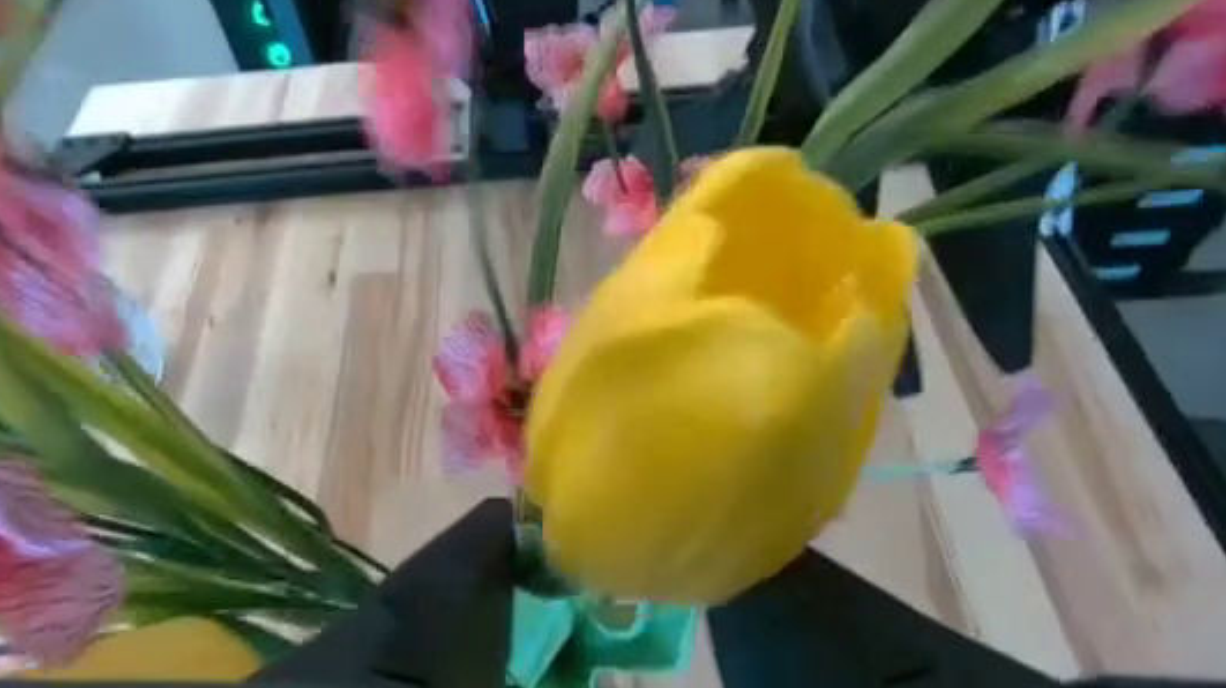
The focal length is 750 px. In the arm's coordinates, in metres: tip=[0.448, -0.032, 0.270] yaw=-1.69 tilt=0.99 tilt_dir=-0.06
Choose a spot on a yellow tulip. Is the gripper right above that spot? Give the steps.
Yellow tulip: at (728, 402)
Where the gripper would land: (617, 539)
Offset right in the picture ≈ 0.010 m
Offset up in the picture ≈ -0.010 m (measured parallel to the ground, though from here the point appears above the landing spot)
Picture right, in the arm's axes = (cos(yaw), sin(yaw)) = (cos(-1.69), sin(-1.69)) = (-0.119, -0.993)
Picture up, in the arm's axes = (-sin(yaw), cos(yaw)) = (0.993, -0.119)
Move = offset right · picture right + offset up · picture up = 0.010 · (-0.119, -0.993) + (-0.010) · (0.993, -0.119) = (-0.011, -0.009) m
Target = tip + move = (0.448, -0.032) + (-0.011, -0.009) = (0.437, -0.041) m
Length of the move = √((-0.011)² + (-0.009)²) = 0.014 m
Lined up (within 0.02 m)? 0.014 < 0.02, so yes
